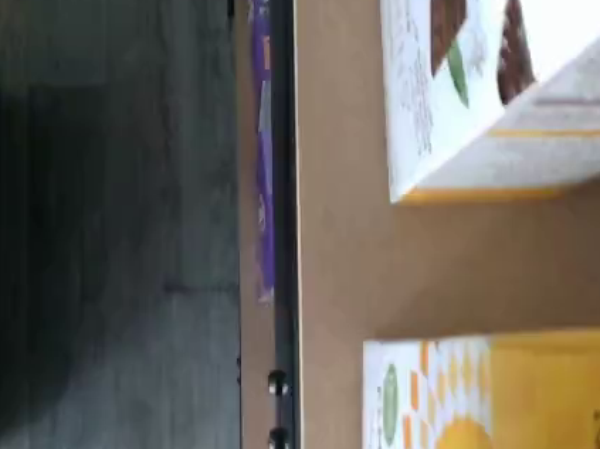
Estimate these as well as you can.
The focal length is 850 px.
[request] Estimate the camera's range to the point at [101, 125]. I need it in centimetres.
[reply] 100.7cm
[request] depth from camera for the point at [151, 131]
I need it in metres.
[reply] 1.011m
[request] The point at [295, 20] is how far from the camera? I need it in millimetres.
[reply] 280mm
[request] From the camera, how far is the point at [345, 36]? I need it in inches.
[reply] 11.0in
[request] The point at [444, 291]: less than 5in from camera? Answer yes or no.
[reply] no
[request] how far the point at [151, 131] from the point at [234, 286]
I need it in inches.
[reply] 8.2in
